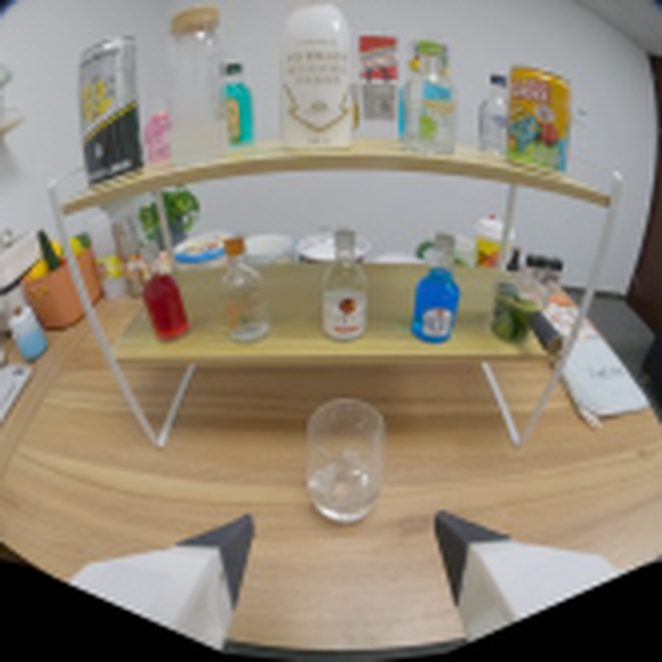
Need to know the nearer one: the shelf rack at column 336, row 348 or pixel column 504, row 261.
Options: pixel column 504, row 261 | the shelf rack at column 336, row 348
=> the shelf rack at column 336, row 348
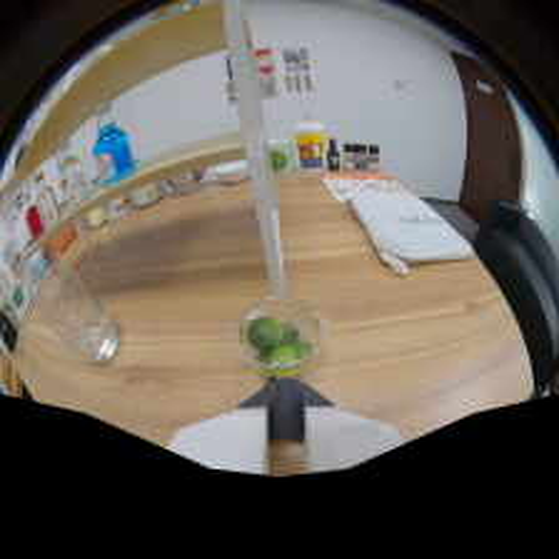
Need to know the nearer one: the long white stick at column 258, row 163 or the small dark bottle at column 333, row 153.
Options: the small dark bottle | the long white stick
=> the long white stick
